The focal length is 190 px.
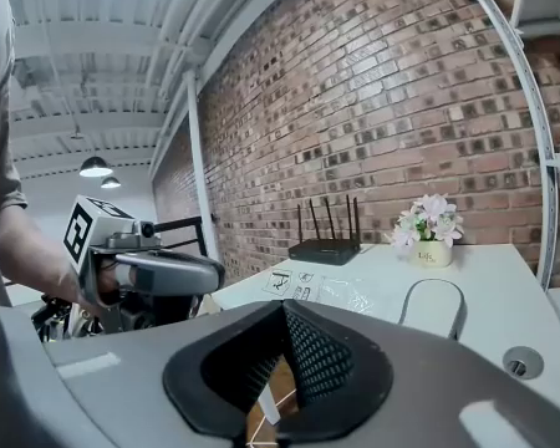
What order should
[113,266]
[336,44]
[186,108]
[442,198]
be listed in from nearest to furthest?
[113,266]
[442,198]
[336,44]
[186,108]

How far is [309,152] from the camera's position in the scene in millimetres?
914

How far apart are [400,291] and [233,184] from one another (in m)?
1.413

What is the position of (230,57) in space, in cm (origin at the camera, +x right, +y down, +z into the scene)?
(-42.9, -140.2, 121.5)

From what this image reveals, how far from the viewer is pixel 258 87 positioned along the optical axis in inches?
42.11

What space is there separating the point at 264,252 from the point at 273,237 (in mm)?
182

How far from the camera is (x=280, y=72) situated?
909 millimetres

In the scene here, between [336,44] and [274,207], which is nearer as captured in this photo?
[336,44]

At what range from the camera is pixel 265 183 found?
1220 millimetres

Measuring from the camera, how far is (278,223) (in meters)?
1.210

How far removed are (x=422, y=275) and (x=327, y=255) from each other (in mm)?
309

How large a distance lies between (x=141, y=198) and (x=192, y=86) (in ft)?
10.781

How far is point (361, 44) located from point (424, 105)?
15.74 inches

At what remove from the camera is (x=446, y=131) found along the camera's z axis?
0.464 meters

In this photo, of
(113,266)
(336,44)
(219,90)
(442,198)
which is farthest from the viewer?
(219,90)

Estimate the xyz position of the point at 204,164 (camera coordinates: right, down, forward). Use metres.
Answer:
(-0.831, -0.638, 1.910)

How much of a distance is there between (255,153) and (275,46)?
0.725 metres

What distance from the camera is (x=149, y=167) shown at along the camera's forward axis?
382.8 cm

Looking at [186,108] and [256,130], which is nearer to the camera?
[256,130]

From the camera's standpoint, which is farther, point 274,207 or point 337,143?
point 274,207

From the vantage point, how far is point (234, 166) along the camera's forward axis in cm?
145.6

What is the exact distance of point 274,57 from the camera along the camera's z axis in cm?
91.1

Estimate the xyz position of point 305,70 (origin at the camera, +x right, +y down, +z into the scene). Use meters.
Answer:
(0.134, -0.805, 0.794)
